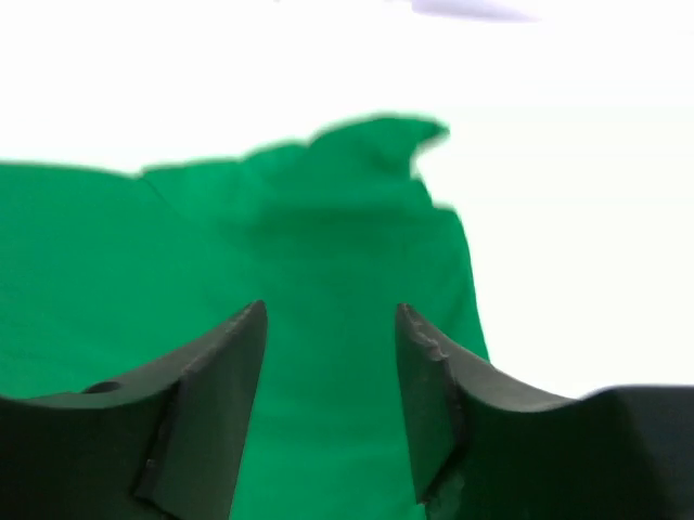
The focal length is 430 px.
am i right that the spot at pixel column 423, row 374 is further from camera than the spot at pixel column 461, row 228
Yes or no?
No
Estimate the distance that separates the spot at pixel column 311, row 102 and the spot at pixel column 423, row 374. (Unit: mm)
204 mm
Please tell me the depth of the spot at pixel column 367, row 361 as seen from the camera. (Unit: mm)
244 mm
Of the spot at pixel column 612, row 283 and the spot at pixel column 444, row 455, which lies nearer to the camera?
The spot at pixel column 444, row 455
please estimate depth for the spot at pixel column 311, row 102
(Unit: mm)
259 mm
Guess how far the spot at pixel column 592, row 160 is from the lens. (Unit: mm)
237 mm
